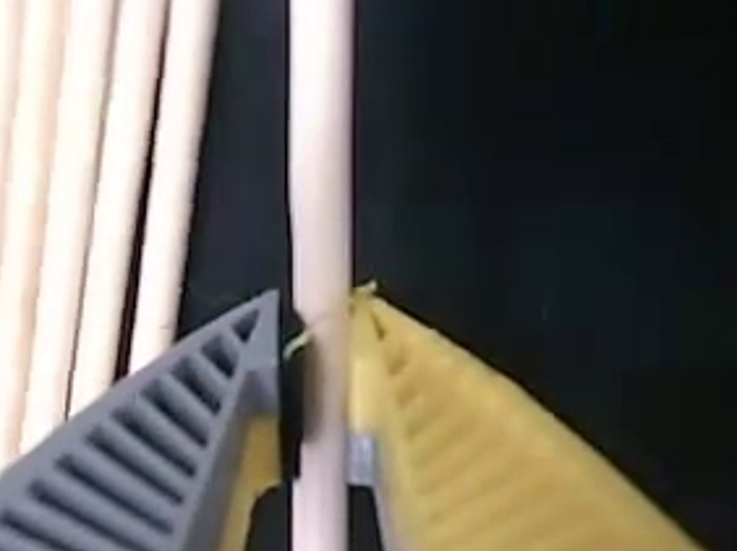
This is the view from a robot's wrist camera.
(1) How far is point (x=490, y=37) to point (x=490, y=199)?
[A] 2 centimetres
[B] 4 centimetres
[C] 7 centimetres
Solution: A
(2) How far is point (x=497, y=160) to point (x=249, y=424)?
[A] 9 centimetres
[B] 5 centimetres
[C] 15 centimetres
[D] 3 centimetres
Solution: B
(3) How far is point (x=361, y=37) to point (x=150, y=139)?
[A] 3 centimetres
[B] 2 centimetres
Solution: A
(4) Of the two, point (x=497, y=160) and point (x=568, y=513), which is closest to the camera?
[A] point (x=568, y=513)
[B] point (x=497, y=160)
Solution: A
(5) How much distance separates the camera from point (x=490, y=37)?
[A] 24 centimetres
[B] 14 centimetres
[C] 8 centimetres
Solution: B
